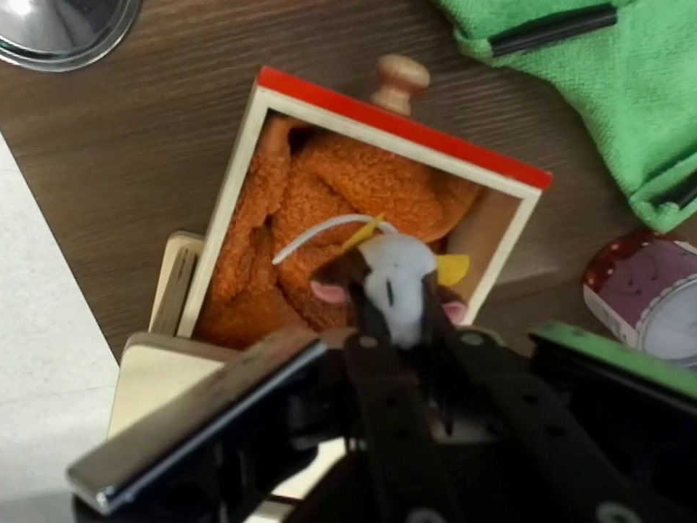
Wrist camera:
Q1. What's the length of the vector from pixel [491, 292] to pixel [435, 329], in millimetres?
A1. around 206 mm

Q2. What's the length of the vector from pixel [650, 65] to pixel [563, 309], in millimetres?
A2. around 146 mm

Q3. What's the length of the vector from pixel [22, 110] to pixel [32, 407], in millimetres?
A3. around 1245 mm

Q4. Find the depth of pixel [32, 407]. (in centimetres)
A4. around 125.4 cm

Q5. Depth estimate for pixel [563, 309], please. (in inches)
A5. around 13.6 in

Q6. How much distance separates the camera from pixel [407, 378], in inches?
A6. around 4.2 in

